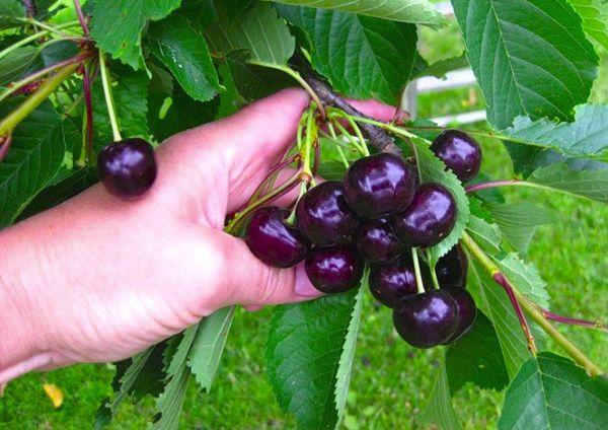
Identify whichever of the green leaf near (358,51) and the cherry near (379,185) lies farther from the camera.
The green leaf.
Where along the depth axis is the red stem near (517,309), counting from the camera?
About 369 mm.
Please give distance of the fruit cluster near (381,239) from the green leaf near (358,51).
About 96 mm.
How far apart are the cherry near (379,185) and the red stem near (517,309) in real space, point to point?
About 64 mm.
